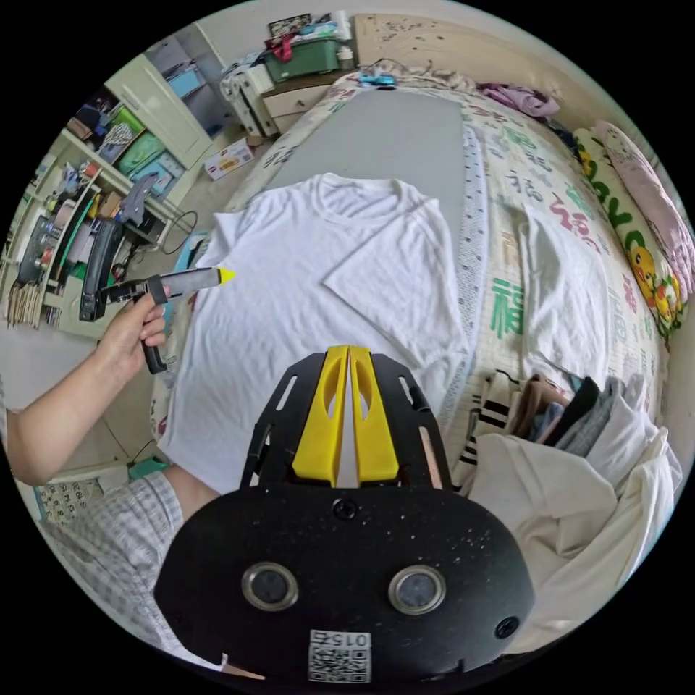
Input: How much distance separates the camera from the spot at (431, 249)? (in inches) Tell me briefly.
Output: In camera coordinates, the spot at (431, 249) has a depth of 10.9 inches.
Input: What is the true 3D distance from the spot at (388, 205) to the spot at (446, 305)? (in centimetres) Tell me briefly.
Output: The spot at (446, 305) lies at a distance from the spot at (388, 205) of about 20.0 centimetres.
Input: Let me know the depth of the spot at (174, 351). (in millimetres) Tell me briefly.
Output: The spot at (174, 351) is at a depth of 338 millimetres.
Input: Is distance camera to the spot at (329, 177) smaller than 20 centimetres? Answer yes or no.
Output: no
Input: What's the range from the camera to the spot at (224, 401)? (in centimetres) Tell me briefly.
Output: Seen from the camera, the spot at (224, 401) lies at a depth of 28.9 centimetres.
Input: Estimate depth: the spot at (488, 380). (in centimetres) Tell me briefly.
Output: The depth of the spot at (488, 380) is 25.4 centimetres.
